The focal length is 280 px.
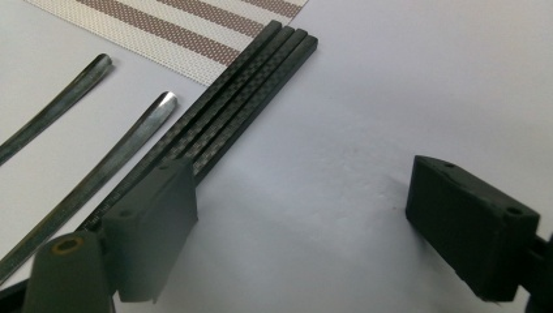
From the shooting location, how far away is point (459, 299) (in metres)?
0.09

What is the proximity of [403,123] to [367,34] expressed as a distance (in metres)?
0.06

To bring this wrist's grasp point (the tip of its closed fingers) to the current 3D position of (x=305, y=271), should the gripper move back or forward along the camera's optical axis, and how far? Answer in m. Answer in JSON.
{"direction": "back", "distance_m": 0.020}

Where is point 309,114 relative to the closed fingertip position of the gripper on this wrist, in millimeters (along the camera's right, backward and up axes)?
(6, -9, 24)

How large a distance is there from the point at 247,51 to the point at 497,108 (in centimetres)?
11.3

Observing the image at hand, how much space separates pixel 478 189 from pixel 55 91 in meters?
0.17

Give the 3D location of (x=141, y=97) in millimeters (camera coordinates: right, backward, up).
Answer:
(-61, -129, 27)

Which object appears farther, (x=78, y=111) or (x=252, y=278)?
(x=78, y=111)

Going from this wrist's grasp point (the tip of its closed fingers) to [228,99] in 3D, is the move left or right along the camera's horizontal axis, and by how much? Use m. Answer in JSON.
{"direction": "left", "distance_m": 0.029}

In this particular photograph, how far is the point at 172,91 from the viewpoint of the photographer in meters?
0.13

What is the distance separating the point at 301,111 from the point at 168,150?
0.06 metres

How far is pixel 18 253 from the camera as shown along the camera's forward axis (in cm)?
9.6

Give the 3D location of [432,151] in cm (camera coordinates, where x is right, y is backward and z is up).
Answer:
(6.2, -11.2, 0.1)

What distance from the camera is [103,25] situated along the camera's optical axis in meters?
0.15

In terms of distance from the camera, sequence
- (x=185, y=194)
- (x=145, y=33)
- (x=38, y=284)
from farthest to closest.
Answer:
(x=145, y=33), (x=185, y=194), (x=38, y=284)

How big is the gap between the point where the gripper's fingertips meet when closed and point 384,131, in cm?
4.0

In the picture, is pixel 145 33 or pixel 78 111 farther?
pixel 145 33

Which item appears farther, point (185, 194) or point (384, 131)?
point (384, 131)

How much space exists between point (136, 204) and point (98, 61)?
0.10 m

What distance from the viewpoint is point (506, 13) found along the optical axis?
149 millimetres

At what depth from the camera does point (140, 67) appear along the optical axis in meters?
0.14

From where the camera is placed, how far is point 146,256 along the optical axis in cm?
6.1

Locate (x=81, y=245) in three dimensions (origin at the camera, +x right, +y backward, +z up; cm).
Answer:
(-3.8, -5.5, -1.8)

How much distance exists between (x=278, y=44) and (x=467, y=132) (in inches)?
3.57

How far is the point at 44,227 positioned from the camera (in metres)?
0.10

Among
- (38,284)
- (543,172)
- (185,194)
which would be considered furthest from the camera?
(543,172)

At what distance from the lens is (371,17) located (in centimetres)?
15.0
